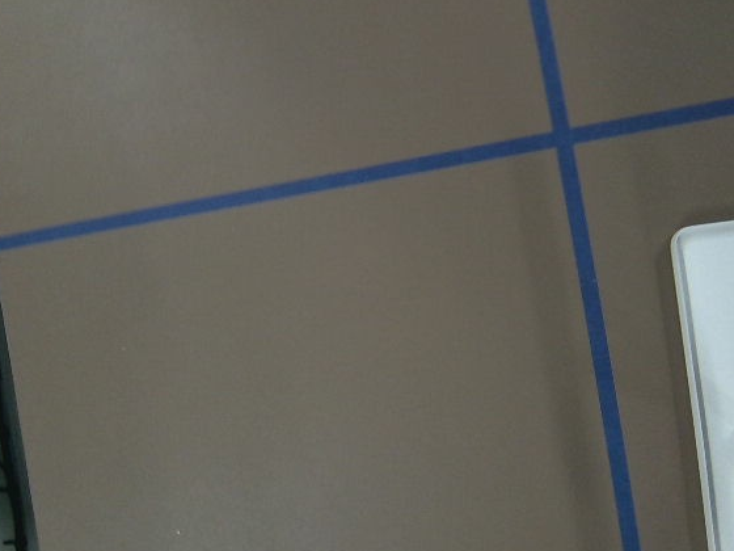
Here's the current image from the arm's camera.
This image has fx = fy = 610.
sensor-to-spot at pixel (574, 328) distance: 36.9 centimeters
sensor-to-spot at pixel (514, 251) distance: 37.3 centimeters
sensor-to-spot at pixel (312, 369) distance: 39.6 centimeters
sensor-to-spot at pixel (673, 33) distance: 35.5 centimeters
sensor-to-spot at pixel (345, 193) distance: 38.9 centimeters
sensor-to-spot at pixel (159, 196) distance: 40.9 centimeters
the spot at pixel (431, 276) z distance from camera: 38.2 centimeters
